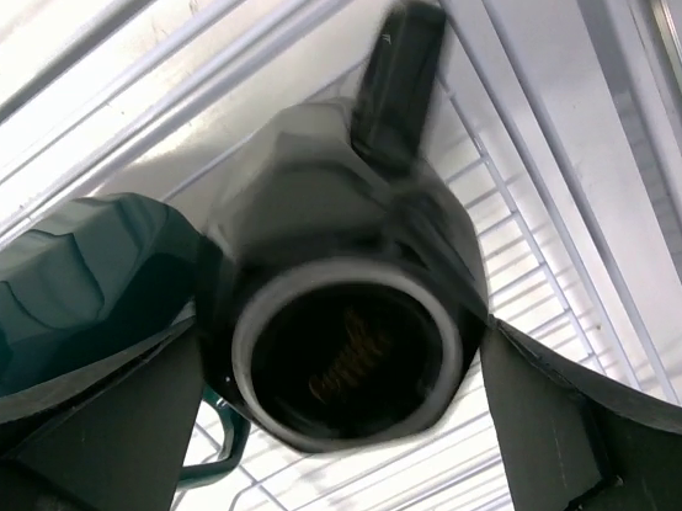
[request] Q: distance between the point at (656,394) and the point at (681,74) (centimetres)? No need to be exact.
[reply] Approximately 18 cm
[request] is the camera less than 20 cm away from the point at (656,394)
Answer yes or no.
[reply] No
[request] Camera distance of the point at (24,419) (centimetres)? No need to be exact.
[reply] Approximately 7 cm
